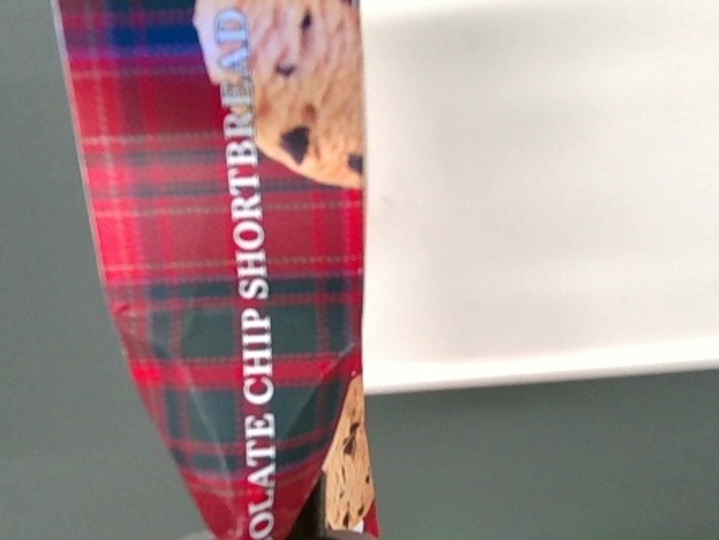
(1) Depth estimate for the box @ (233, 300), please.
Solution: 86 mm.
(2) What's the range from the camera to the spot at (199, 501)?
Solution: 96 mm.
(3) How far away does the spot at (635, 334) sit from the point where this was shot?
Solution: 464 mm.
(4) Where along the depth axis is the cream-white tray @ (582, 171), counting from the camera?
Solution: 406 mm.
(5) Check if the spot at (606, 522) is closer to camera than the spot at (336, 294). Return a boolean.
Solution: False
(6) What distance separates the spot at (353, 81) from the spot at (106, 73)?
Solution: 32 mm.
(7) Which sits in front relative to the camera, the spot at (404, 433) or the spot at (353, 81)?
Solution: The spot at (353, 81).
